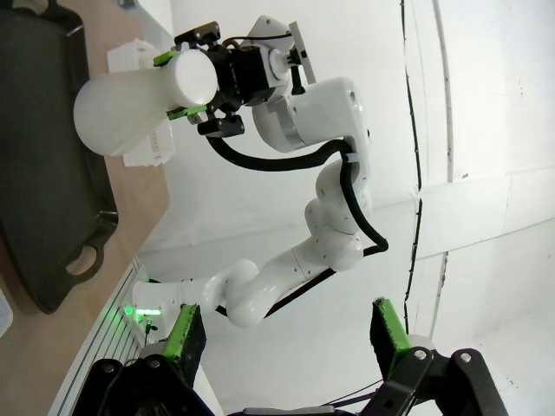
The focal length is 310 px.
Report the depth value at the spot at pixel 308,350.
1.86 m
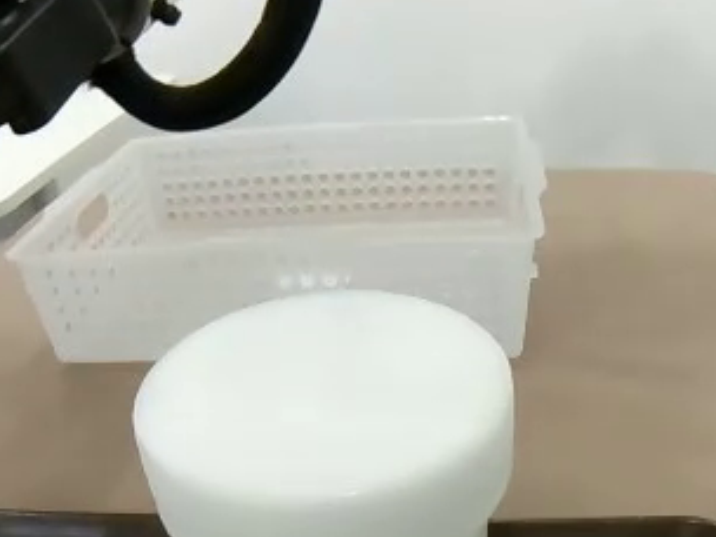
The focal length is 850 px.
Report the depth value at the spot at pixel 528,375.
0.42 m
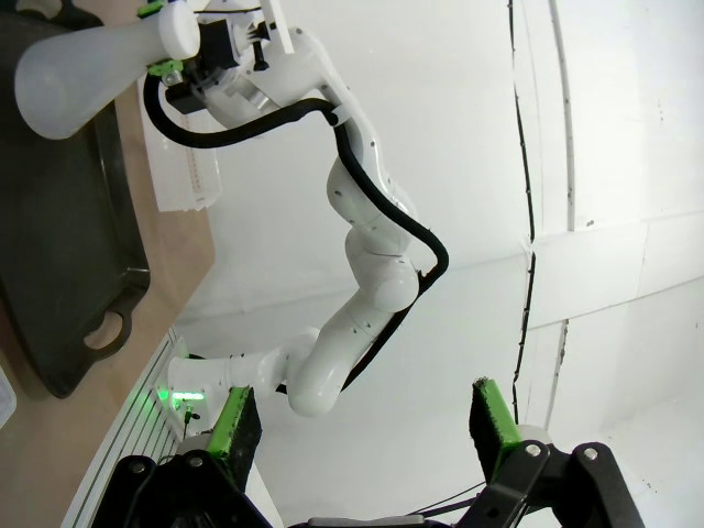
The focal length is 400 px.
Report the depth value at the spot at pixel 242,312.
1.71 m
